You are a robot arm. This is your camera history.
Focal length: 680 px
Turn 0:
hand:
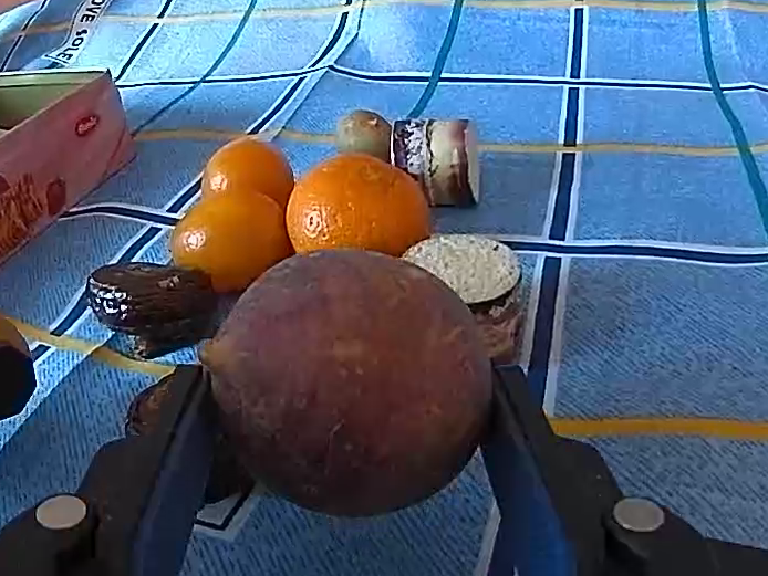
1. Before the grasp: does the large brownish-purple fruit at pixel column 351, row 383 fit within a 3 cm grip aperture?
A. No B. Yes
A
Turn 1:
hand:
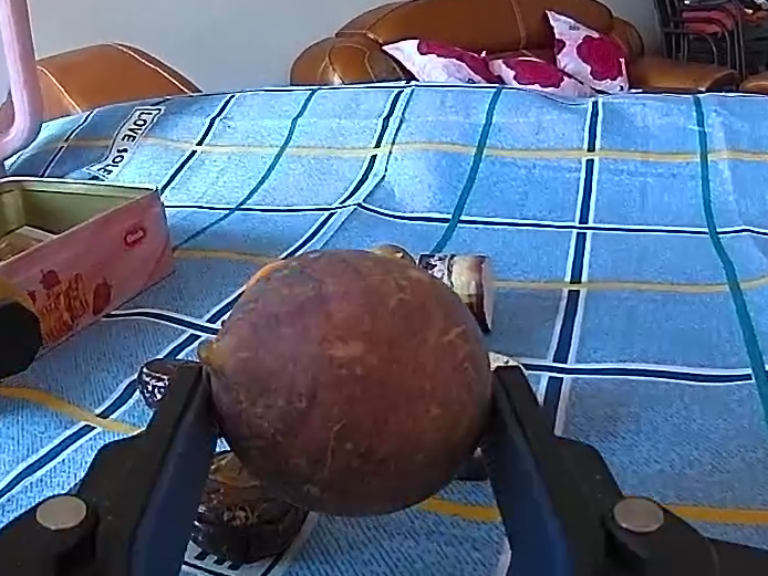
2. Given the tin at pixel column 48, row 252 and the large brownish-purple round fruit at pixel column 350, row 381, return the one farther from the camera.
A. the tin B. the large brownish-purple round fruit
A
